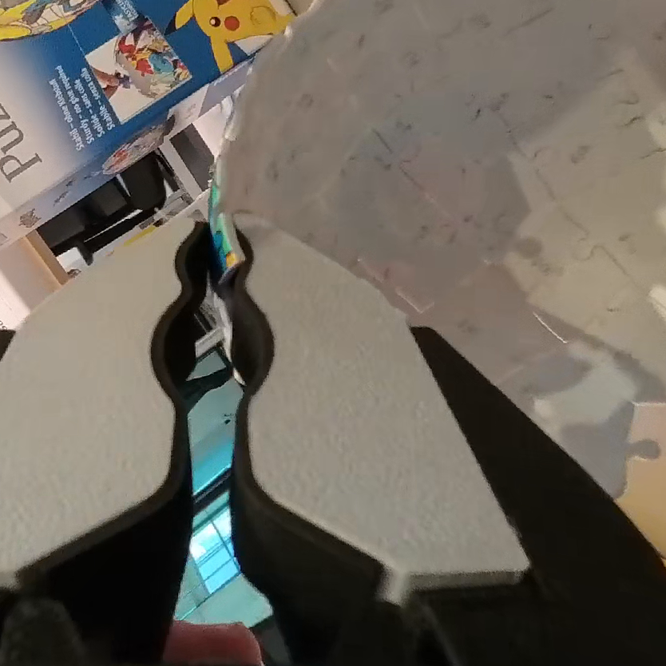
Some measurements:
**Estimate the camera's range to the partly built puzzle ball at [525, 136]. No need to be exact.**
It's roughly 0.17 m from the lens.

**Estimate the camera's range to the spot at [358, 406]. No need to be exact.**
It's roughly 0.08 m from the lens.

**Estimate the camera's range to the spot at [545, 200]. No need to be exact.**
It's roughly 0.18 m from the lens.

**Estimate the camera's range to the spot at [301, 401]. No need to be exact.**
It's roughly 0.08 m from the lens.

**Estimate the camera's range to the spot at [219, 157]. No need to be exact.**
It's roughly 0.12 m from the lens.

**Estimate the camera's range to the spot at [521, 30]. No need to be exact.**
It's roughly 0.15 m from the lens.

